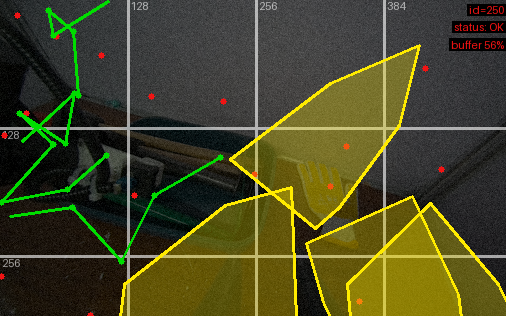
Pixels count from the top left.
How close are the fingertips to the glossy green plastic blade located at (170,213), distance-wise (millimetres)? Roughly 278 millimeters
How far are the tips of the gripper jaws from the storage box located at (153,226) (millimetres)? Roughly 242 millimeters
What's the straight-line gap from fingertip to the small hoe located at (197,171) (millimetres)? Roughly 310 millimeters
